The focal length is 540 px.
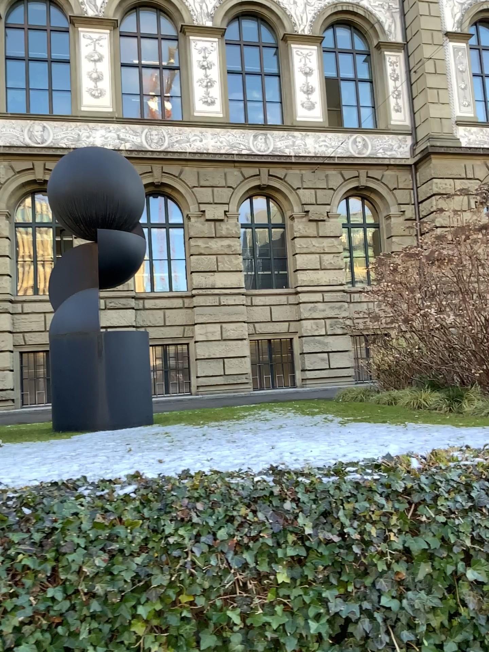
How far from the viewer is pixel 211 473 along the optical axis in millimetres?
2535

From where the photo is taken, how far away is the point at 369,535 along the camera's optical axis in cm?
222

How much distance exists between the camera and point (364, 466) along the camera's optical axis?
2648 millimetres

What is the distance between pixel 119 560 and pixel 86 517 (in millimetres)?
219

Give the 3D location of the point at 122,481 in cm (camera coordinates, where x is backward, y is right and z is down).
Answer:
(-244, -55, 73)

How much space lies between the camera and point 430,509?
2.34 metres

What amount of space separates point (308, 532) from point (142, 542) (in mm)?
644

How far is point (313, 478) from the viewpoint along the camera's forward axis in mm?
2408

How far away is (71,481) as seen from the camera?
8.09 feet

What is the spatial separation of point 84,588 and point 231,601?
548 mm

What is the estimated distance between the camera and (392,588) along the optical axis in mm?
2137

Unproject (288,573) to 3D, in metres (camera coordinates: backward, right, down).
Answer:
(-2.08, 0.17, 0.98)

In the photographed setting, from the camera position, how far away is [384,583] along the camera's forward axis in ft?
7.02

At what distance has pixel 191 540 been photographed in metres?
2.07

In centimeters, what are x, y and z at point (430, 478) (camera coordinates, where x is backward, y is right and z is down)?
(-248, 86, 73)
